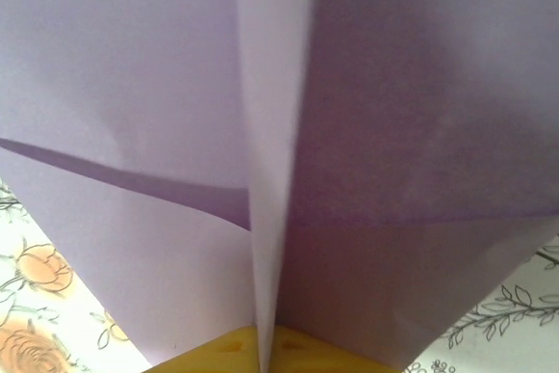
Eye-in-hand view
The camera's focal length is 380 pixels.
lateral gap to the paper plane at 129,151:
3.2 cm left
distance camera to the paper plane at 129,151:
9.2 cm
